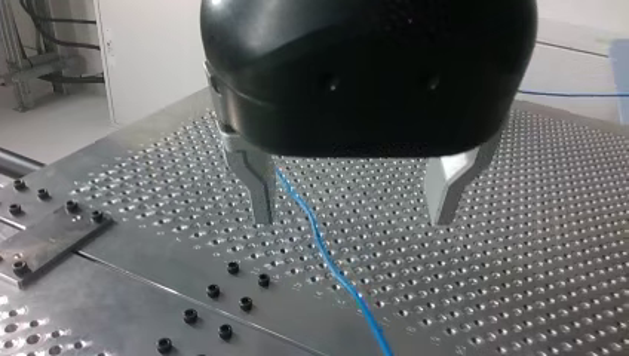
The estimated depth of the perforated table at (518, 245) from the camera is 0.5m.
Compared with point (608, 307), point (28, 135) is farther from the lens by 1.4m.
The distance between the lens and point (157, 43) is 1.7m.
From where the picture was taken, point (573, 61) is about 1.2m away.
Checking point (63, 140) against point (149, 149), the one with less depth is point (149, 149).
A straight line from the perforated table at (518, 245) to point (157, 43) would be 1.6m long.
